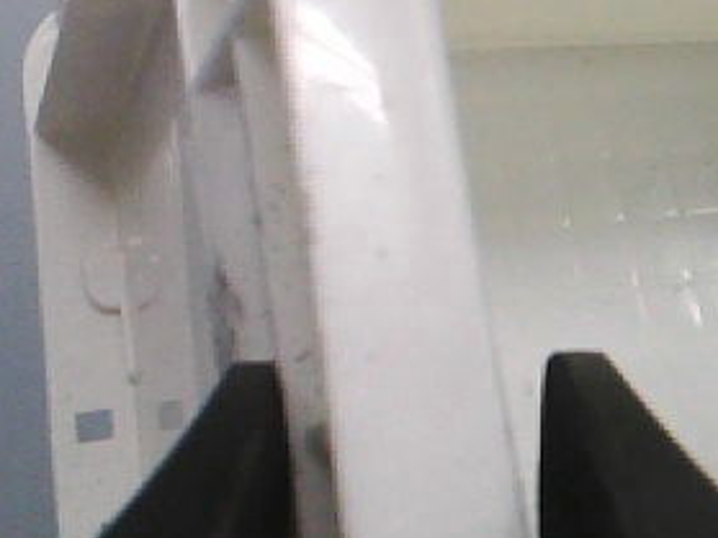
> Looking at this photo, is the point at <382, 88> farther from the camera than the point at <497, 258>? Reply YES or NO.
NO
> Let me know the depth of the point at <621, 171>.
36.0 centimetres
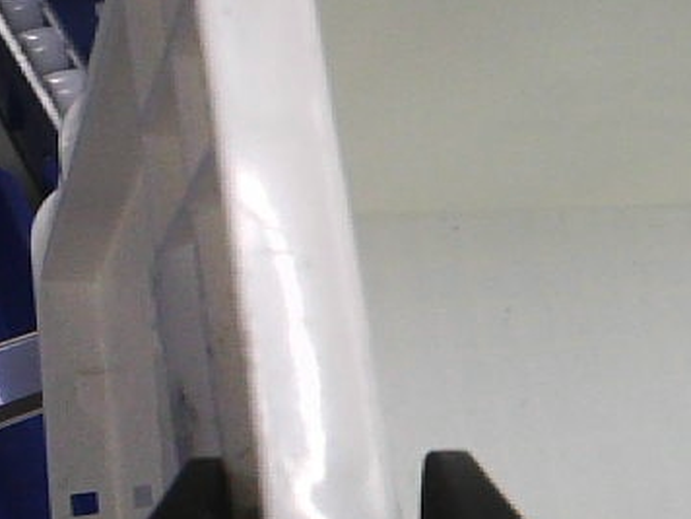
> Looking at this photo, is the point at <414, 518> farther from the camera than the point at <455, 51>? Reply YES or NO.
YES
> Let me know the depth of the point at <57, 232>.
23.8 centimetres
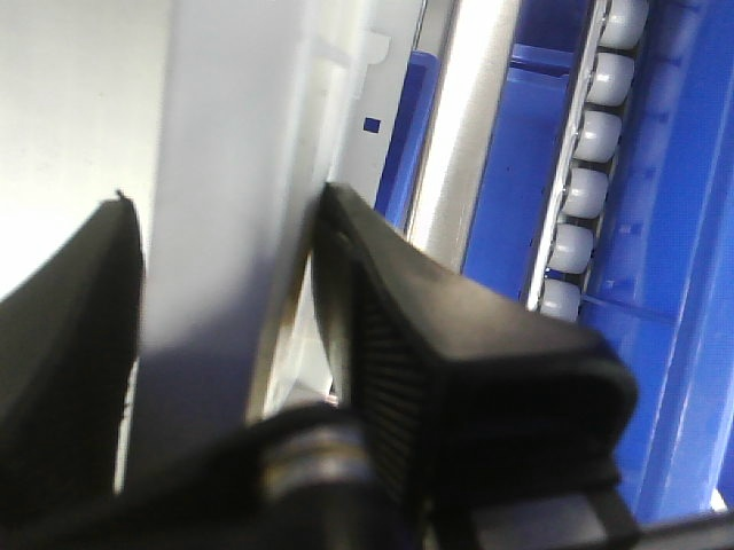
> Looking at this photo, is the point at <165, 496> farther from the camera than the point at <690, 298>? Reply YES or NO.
NO
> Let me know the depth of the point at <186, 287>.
8.6 centimetres
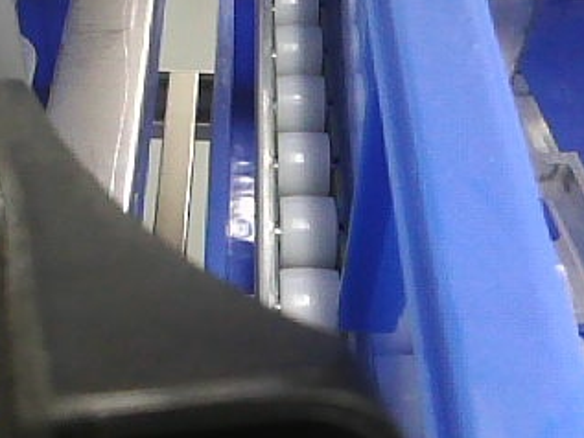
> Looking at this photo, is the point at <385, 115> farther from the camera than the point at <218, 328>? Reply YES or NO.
YES
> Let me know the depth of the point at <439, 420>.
12.9 centimetres
